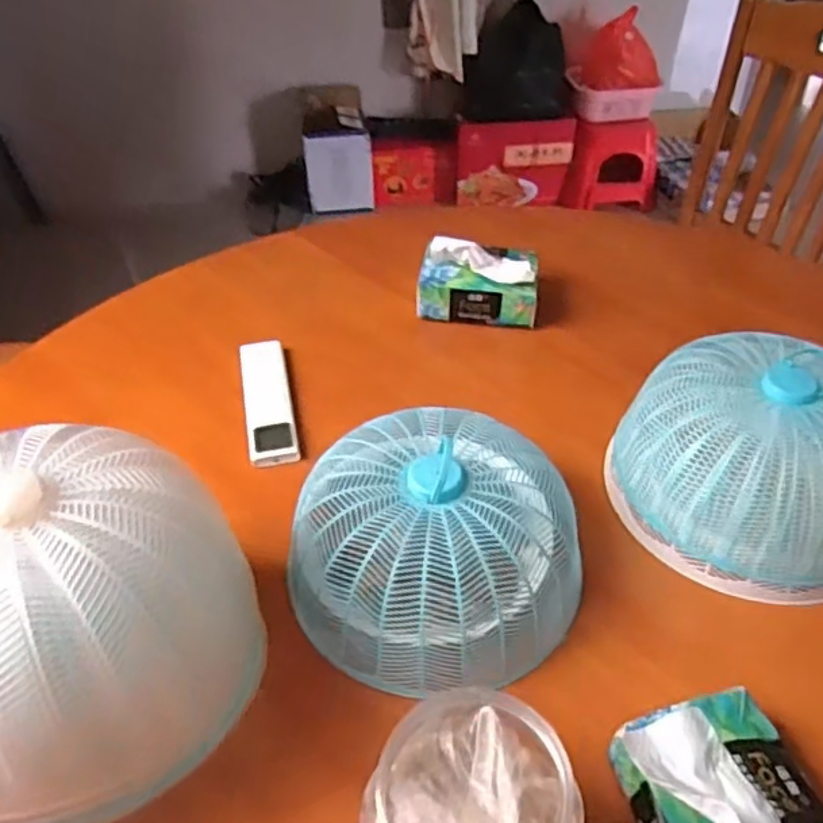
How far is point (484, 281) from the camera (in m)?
0.840
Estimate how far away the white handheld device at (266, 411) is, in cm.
77.9
